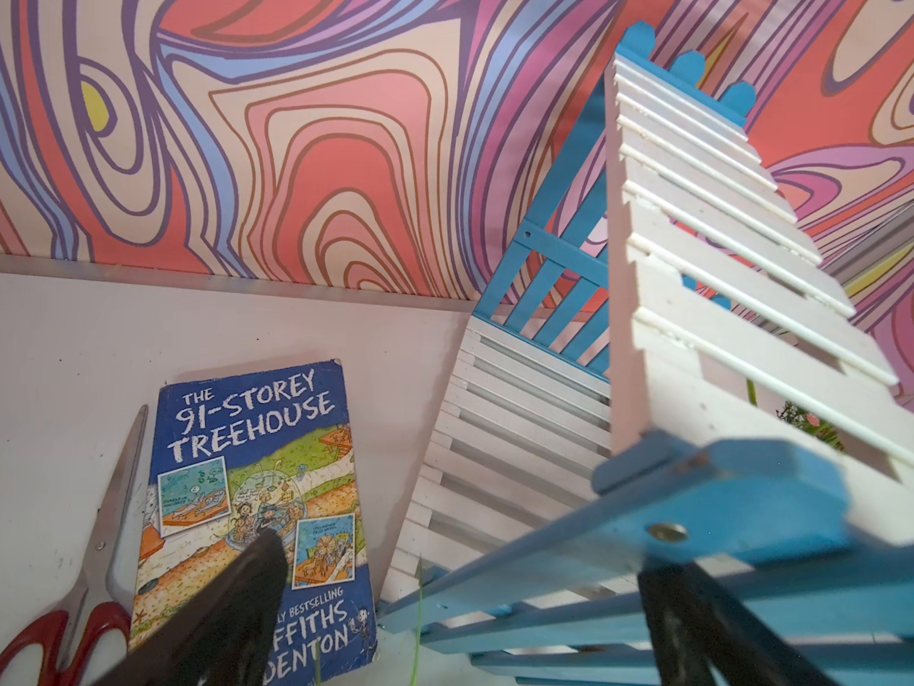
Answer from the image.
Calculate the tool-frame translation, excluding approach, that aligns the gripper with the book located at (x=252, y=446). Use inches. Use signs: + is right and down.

(-5.9, 4.1)

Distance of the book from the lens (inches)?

11.0

